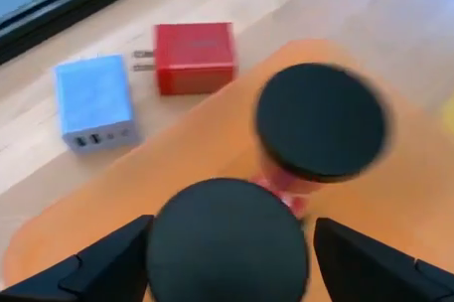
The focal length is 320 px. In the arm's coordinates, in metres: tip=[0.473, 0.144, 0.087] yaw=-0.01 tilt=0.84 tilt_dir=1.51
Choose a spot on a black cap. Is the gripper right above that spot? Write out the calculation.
Black cap: at (227, 255)
Going straight down, the gripper lands at: (233, 230)
Gap right in the image ≈ -0.005 m
Gap up in the image ≈ -0.014 m
Image right, in the arm's axes = (cos(yaw), sin(yaw)) = (cos(-0.01), sin(-0.01)) = (1.000, -0.010)
Image up, in the arm's axes = (-sin(yaw), cos(yaw)) = (0.010, 1.000)
Move = gap right · image right + gap up · image up = -0.005 · (1.000, -0.010) + (-0.014) · (0.010, 1.000) = (-0.005, -0.014) m
Goal = tip + move = (0.473, 0.144) + (-0.005, -0.014) = (0.468, 0.130) m
Distance to move = √((-0.005)² + (-0.014)²) = 0.015 m
Lined up (within 0.02 m)? 0.015 < 0.02, so yes
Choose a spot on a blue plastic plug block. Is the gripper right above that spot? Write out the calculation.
Blue plastic plug block: at (93, 87)
Going straight down, the gripper lands at: (233, 230)
Gap right in the image ≈ -0.077 m
Gap up in the image ≈ 0.110 m
Image right, in the arm's axes = (cos(yaw), sin(yaw)) = (cos(-0.01), sin(-0.01)) = (1.000, -0.010)
Image up, in the arm's axes = (-sin(yaw), cos(yaw)) = (0.010, 1.000)
Move = gap right · image right + gap up · image up = -0.077 · (1.000, -0.010) + 0.110 · (0.010, 1.000) = (-0.076, 0.111) m
Goal = tip + move = (0.473, 0.144) + (-0.076, 0.111) = (0.397, 0.255) m
Distance to move = √((-0.076)² + 0.111²) = 0.135 m
Lined up (within 0.02 m)? 0.135 ≥ 0.02, so no
